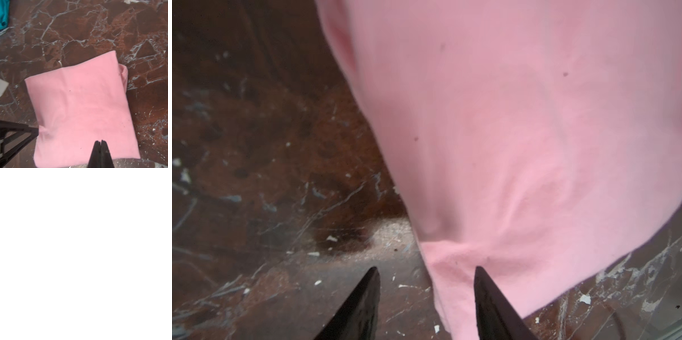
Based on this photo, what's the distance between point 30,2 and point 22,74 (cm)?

25.9 cm.

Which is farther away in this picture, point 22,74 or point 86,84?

Point 22,74.

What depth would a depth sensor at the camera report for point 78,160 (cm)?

21.2 cm.

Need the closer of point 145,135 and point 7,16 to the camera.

Point 145,135.

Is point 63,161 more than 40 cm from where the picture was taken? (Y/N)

N.

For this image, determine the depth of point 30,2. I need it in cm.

41.0 cm.

